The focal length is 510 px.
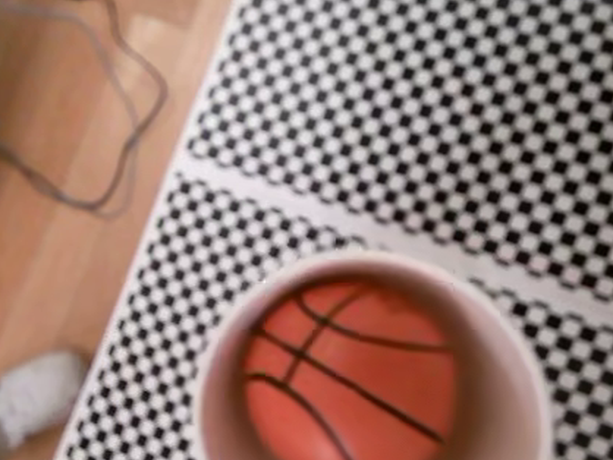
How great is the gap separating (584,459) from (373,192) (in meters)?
0.147

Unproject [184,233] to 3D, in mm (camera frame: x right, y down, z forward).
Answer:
(-61, 2, 251)

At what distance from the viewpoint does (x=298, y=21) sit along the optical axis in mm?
259

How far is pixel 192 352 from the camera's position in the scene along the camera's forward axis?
243mm

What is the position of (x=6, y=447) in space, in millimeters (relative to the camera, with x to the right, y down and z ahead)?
(-513, 373, 814)

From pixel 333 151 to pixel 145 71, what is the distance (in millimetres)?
837

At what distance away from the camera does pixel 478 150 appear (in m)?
0.243

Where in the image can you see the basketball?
(354, 383)

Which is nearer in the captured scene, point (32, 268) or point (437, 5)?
point (437, 5)

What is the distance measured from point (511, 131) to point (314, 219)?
9.6cm

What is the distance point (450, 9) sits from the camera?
0.253 meters

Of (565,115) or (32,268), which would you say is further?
(32,268)

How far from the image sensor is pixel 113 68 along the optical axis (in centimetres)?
98.5

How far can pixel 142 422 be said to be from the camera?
241 mm

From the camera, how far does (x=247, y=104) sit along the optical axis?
0.256 meters

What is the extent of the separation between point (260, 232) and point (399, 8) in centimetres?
12.5

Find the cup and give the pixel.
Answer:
(500, 349)

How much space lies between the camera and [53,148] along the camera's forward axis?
97.9cm
